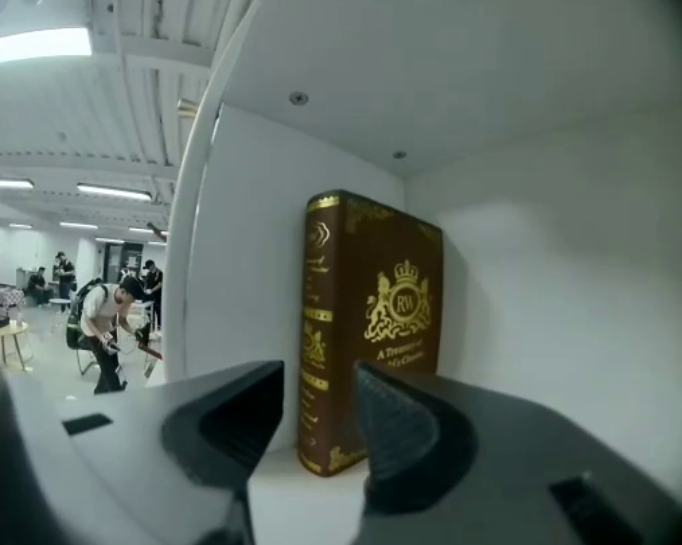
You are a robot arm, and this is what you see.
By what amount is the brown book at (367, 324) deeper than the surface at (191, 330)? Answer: 40 mm
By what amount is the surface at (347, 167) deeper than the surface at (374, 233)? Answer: 36 mm
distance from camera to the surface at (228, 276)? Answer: 125 mm
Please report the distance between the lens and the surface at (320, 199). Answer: 144 mm
